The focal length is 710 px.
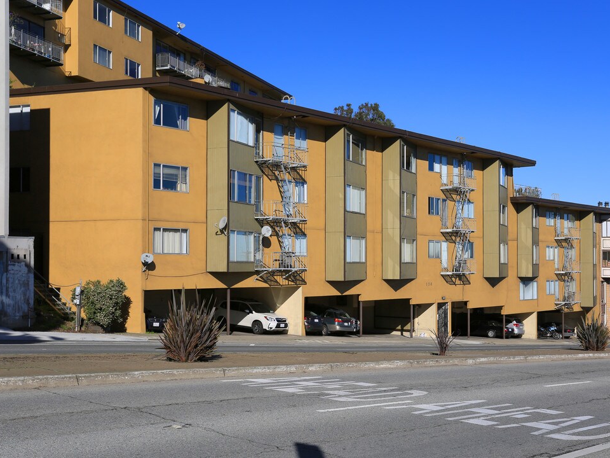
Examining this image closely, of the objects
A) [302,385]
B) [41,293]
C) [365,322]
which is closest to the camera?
[302,385]

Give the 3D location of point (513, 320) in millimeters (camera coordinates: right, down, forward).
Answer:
(17276, 7569, 58539)

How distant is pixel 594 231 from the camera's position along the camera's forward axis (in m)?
68.6

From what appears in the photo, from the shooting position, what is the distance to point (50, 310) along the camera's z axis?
106ft

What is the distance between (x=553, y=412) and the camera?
1203 centimetres

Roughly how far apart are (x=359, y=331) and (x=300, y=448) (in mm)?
35321

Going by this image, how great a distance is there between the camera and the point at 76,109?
112 ft

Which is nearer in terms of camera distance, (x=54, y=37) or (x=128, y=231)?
(x=128, y=231)

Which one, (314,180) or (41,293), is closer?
(41,293)

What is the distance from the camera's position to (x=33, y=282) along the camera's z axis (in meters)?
31.2

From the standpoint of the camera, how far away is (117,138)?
33.4 metres

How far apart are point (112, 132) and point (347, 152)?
14.7m

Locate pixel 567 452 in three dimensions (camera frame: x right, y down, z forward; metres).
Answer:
(3.31, 2.82, 8.88)

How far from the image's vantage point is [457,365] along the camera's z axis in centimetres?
2061

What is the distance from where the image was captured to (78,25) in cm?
4355

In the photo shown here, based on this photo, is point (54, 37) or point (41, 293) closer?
point (41, 293)

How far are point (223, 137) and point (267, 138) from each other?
366cm

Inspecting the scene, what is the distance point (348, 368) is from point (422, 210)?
32625 millimetres

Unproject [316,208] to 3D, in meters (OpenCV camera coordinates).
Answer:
(0.69, -1.22, 41.68)

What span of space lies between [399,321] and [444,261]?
5.43 metres

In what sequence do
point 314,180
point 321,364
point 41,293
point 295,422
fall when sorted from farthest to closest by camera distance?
point 314,180 > point 41,293 > point 321,364 > point 295,422

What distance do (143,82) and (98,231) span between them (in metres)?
7.30

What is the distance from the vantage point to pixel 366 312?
173ft
